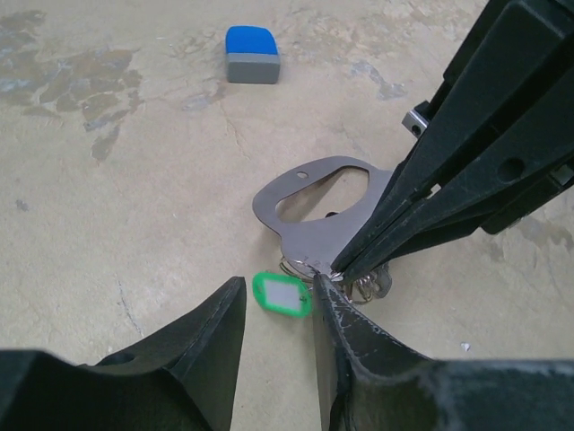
From where the picture was taken, the spot at [195, 338] is about 0.08 metres away.
Of the spot at [413, 162] and the spot at [330, 170], the one nearer the lens is the spot at [413, 162].
The z-distance from the camera to the blue block seen at [252, 52] is 0.31 metres.
Of the two, the spot at [289, 256] and the spot at [369, 171], the farther is the spot at [369, 171].
The distance from the camera to the spot at [182, 228] comes out to 0.25 metres.
Between the blue block seen at [252, 52] and the spot at [182, 228], the distance is 0.16 metres.
In camera coordinates, the spot at [344, 336] has a depth of 0.09 metres.
